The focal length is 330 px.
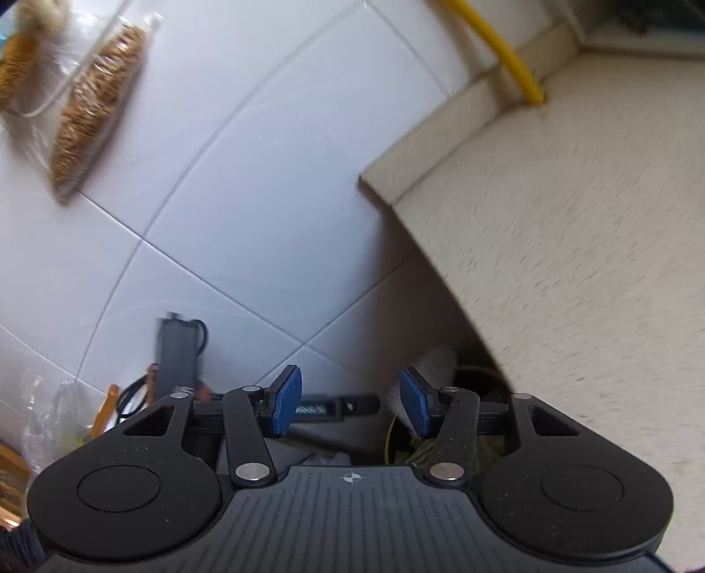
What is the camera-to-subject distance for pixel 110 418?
0.393 meters

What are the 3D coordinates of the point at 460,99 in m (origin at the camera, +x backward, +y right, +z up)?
(-0.269, 0.105, 0.196)

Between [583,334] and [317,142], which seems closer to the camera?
[583,334]

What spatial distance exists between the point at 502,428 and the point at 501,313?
9.9cm

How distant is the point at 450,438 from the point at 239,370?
437mm

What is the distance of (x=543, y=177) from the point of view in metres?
0.191

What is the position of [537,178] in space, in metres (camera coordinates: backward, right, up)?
(-0.195, 0.129, 0.086)

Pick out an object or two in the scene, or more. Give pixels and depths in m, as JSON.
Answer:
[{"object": "speckled counter", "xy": [573, 265], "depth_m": 0.148}, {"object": "yellow pipe", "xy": [507, 53], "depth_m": 0.217}]

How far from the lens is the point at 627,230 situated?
0.130 m

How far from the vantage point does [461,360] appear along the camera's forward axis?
48.9 centimetres

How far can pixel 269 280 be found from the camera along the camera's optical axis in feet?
1.231

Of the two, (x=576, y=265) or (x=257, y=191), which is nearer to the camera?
(x=576, y=265)

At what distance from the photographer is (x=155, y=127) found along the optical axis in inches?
9.51

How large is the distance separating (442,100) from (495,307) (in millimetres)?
230

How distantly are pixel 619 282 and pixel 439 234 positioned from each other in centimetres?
13.7

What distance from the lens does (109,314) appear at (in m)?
0.352

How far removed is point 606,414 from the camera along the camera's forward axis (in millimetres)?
102

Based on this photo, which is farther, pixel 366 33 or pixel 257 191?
pixel 257 191
